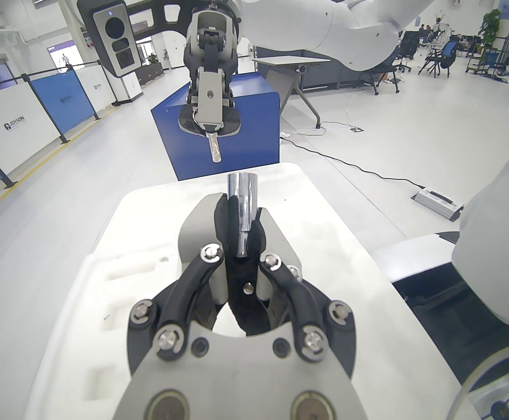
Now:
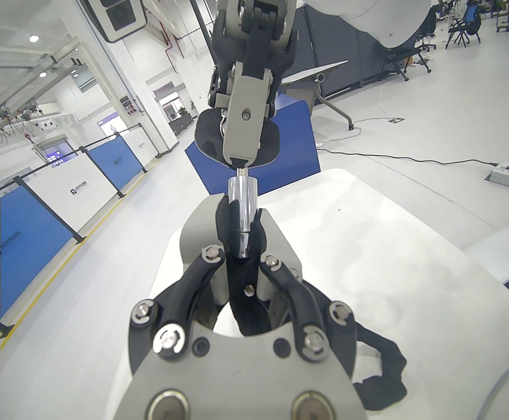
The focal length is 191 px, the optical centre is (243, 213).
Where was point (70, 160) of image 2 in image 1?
[8, 89]
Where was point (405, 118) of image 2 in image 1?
[364, 129]
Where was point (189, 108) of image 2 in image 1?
[161, 57]
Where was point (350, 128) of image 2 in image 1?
[317, 126]
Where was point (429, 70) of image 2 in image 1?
[398, 91]
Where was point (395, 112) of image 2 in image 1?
[358, 122]
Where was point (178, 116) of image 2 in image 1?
[146, 62]
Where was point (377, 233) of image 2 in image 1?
[307, 224]
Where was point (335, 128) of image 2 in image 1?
[304, 123]
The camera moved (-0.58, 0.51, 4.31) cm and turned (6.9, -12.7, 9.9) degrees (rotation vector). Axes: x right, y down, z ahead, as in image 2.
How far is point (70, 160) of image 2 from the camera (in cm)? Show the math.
Match in image 1: (8, 89)
Lens distortion: too large to triangulate
Depth by eye ~ 310.3 cm
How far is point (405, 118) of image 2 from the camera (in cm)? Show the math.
Match in image 1: (364, 129)
Lens distortion: too large to triangulate
Depth by eye ~ 198.2 cm
